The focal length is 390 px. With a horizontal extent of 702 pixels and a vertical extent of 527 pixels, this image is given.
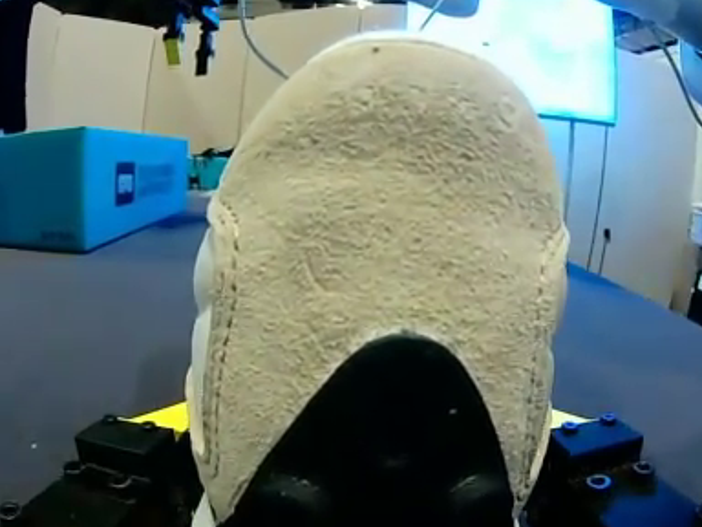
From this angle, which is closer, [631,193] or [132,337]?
[132,337]

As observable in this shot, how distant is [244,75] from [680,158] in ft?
10.127

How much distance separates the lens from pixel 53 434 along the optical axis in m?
0.110

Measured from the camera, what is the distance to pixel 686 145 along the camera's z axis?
185.1 centimetres

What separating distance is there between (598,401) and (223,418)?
196mm

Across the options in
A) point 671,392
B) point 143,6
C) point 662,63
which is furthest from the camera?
point 143,6

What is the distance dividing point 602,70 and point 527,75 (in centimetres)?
34.8

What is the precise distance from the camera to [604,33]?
115.2cm

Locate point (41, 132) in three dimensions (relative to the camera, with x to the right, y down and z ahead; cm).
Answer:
(-35.1, -14.3, 31.3)

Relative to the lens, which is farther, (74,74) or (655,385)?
(74,74)

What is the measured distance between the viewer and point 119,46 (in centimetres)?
204.4

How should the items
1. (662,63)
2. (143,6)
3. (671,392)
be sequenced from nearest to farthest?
(671,392), (662,63), (143,6)

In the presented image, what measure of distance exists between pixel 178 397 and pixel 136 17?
565.9cm

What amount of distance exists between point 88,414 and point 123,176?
395mm

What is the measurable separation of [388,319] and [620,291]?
451mm

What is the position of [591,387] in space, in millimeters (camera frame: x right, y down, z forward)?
(137, 72, 183)

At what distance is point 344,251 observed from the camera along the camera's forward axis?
0.179 ft

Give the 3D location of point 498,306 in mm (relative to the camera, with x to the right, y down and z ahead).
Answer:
(22, 6, 54)

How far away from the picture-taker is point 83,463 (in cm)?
5.7

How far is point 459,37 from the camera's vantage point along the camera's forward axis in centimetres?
157.3

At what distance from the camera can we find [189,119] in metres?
2.409

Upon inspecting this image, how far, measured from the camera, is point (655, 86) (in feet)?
5.918

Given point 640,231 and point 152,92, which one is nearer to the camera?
point 640,231
